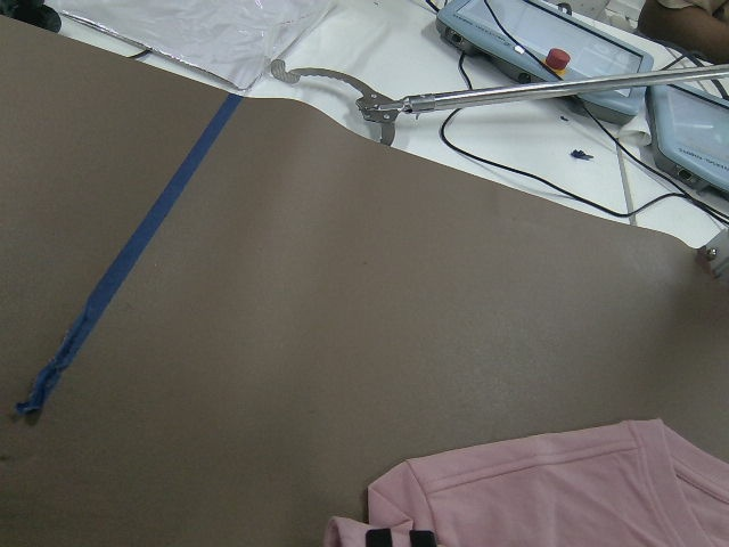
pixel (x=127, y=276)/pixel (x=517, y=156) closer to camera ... Pixel (x=127, y=276).
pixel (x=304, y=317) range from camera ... 11.1 inches.
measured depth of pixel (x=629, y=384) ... 12.2 inches.
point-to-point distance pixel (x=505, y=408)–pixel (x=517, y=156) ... 16.1 inches.
